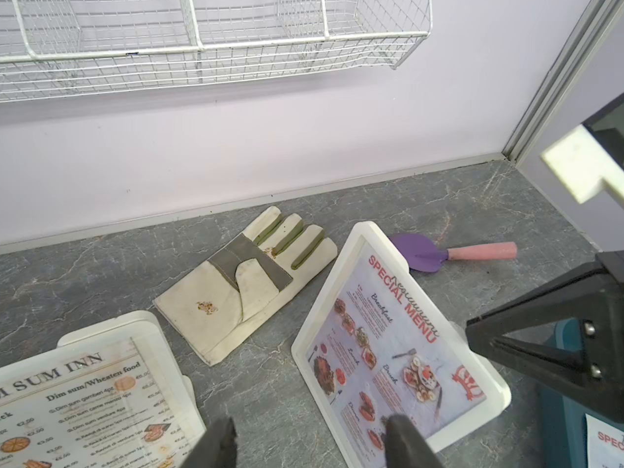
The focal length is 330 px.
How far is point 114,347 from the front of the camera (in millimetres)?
220

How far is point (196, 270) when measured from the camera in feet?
1.614

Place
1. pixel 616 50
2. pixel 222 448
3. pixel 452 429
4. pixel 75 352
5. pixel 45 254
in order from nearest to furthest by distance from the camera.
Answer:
1. pixel 222 448
2. pixel 75 352
3. pixel 452 429
4. pixel 45 254
5. pixel 616 50

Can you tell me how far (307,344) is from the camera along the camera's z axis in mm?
379

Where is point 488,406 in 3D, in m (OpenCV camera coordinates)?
(0.111, 0.102, 0.207)

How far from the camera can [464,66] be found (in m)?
0.600

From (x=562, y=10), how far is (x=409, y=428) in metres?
0.764

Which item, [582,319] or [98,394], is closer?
[582,319]

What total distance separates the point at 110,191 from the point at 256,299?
28.7 cm

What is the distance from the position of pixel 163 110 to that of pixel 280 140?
0.604 feet

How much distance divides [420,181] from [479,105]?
179 millimetres

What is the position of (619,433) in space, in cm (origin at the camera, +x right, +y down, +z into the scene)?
(37.2, 22.7, 40.1)

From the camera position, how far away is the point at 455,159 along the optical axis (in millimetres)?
765

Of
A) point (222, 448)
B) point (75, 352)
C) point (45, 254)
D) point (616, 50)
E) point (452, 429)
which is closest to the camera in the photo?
point (222, 448)

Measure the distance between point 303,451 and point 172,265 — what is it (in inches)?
12.08

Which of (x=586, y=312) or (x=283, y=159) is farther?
(x=283, y=159)

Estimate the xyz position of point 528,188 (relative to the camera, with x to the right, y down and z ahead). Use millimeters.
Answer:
(441, -86, 693)

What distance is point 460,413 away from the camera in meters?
0.222

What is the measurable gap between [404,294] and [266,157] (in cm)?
40.0

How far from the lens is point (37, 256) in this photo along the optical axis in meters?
0.490

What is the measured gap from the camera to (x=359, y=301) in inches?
11.26

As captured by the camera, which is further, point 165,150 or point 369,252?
point 165,150

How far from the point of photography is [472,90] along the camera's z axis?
2.105ft
